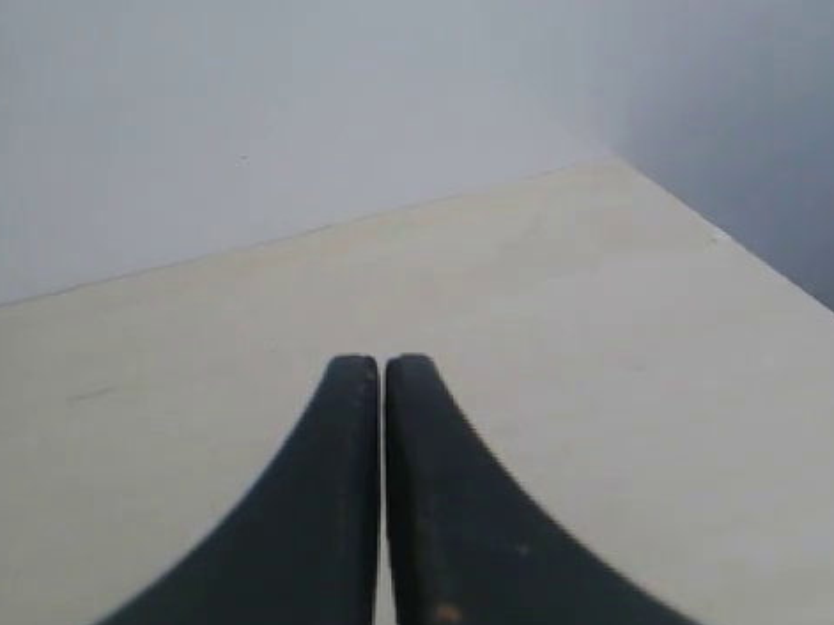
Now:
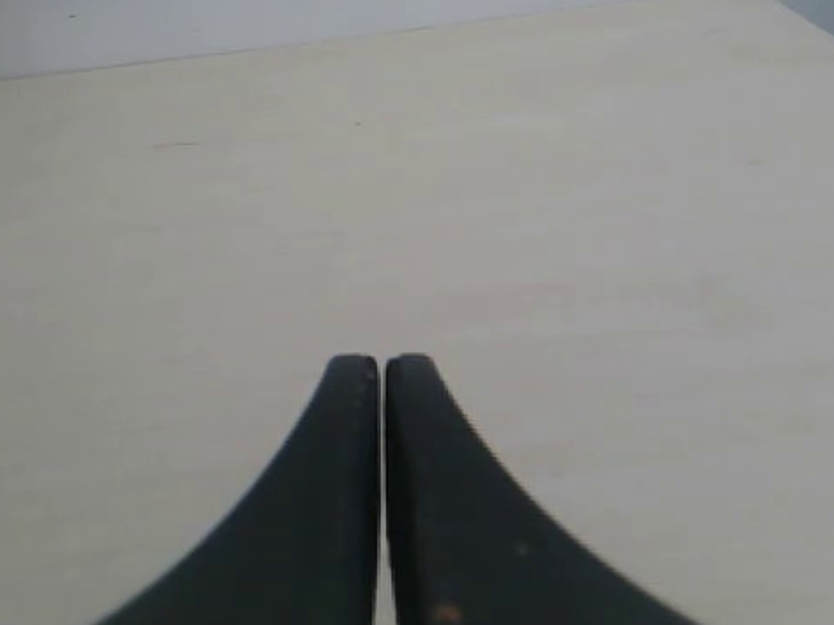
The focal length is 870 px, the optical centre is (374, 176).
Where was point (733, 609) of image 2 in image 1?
out of view
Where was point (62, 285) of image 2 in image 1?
out of view
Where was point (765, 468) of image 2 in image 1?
out of view
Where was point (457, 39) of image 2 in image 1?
[361, 238]
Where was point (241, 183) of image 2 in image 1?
[164, 434]
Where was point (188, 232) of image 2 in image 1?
[115, 502]
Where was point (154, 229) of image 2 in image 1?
[81, 501]
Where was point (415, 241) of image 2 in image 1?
hidden
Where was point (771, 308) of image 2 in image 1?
[661, 537]
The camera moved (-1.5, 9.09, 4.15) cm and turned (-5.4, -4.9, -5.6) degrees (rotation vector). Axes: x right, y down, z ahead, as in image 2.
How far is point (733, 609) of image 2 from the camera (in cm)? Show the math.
In image 1: out of view, so can't triangulate
Depth ≈ 27.5 cm
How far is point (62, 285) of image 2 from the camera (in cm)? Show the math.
In image 1: out of view, so can't triangulate
Depth ≈ 44.4 cm
